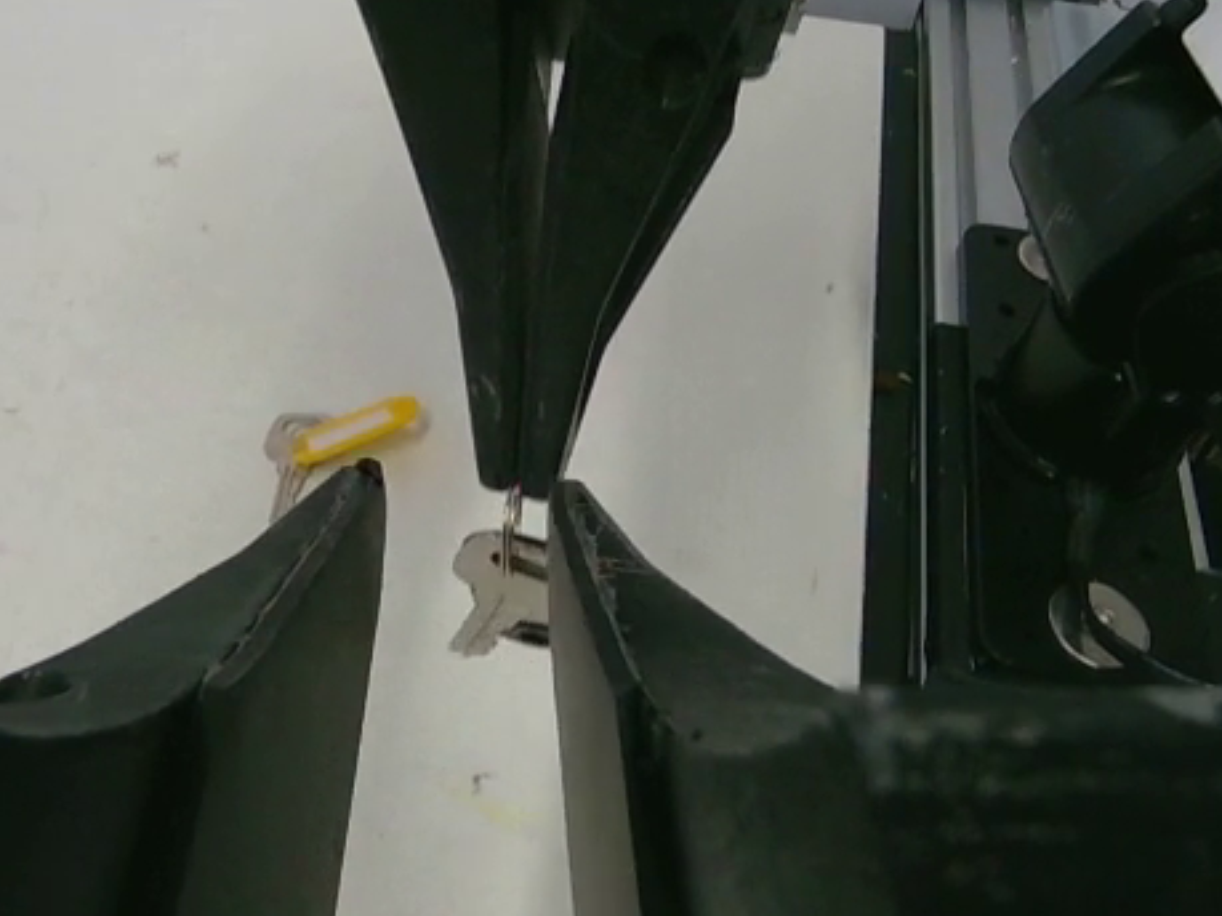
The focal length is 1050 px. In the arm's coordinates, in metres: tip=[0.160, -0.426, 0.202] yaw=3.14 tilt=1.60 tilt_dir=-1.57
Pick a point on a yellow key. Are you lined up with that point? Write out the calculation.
Yellow key: at (390, 416)
Spot straight below the gripper: (483, 875)
Offset right in the image: about -0.036 m
Offset up in the image: about 0.146 m
Image right, in the arm's axes = (cos(yaw), sin(yaw)) = (cos(3.14), sin(3.14)) = (-1.000, 0.002)
Image up, in the arm's axes = (-sin(yaw), cos(yaw)) = (-0.002, -1.000)
Move = offset right * image right + offset up * image up = -0.036 * (-1.000, 0.002) + 0.146 * (-0.002, -1.000) = (0.036, -0.146) m
Target = tip + move = (0.160, -0.426) + (0.036, -0.146) = (0.196, -0.572) m
Length of the move = sqrt(0.036^2 + (-0.146)^2) = 0.150 m
Lined up (within 0.02 m)? 0.150 >= 0.02, so no
